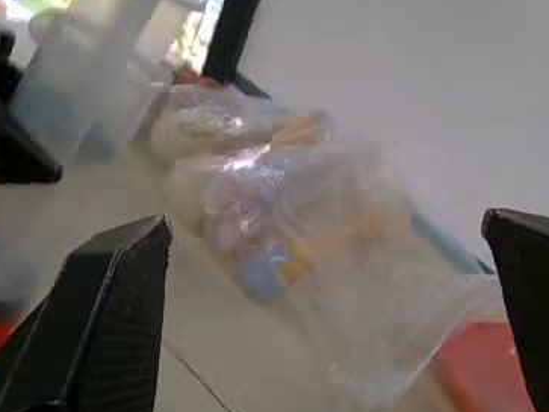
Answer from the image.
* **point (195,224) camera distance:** 0.52 meters
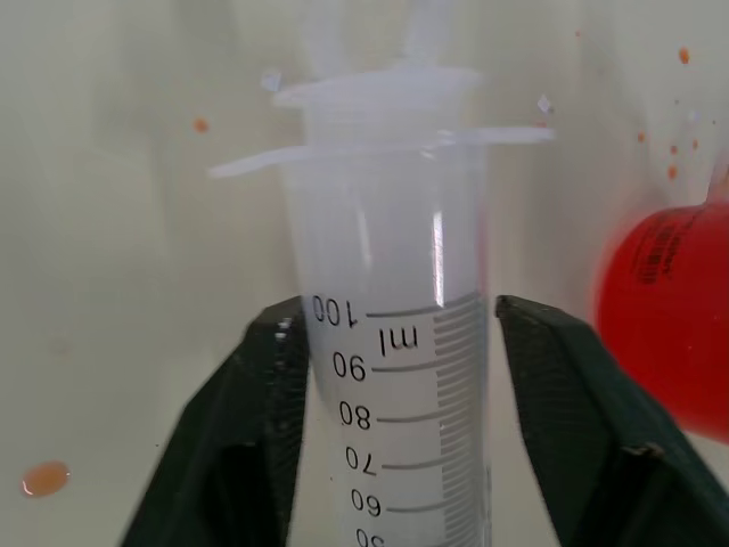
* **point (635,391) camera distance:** 0.06 meters
